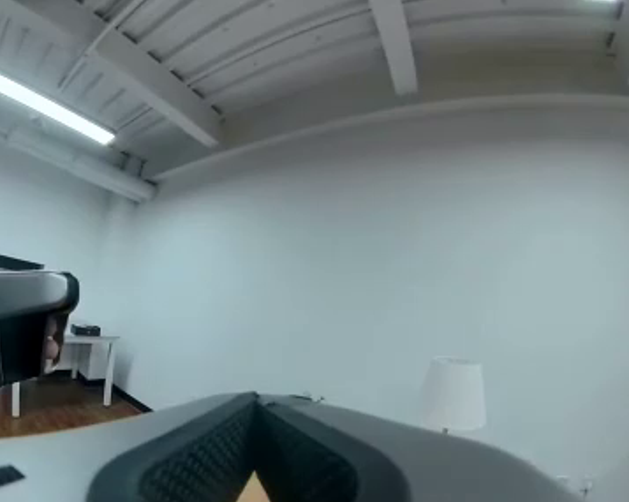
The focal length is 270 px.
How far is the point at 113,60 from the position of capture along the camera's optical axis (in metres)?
1.171

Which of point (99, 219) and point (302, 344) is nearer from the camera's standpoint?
point (302, 344)

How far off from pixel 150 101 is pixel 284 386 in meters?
2.181

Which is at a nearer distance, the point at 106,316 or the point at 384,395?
the point at 384,395

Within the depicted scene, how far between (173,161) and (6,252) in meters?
2.064

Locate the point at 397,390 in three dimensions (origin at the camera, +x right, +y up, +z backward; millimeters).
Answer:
(461, -725, -1337)

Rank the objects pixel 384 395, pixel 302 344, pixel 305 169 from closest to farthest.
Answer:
pixel 384 395, pixel 302 344, pixel 305 169

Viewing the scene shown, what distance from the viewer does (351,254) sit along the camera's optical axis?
5.299ft

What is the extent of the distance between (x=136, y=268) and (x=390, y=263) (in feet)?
8.062

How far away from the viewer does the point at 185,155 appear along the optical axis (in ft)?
7.741

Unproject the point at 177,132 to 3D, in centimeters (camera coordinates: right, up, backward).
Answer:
(-136.5, 124.8, -238.8)

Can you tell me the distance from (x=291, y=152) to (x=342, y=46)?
81.7cm

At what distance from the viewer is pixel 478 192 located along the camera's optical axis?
1.396 m

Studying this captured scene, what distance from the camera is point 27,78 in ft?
4.114

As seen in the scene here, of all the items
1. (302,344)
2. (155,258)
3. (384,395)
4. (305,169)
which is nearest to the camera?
(384,395)

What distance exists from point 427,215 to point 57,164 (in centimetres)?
307.7

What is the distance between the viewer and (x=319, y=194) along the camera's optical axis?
179.1 centimetres

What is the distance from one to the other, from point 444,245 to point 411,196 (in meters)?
0.338

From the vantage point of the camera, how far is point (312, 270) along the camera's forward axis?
168.1 cm

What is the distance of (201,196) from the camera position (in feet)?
7.379

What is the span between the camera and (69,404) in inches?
61.07

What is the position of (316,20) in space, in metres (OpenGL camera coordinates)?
(0.078, 1.382, -1.351)

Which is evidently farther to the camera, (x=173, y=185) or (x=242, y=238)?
(x=173, y=185)
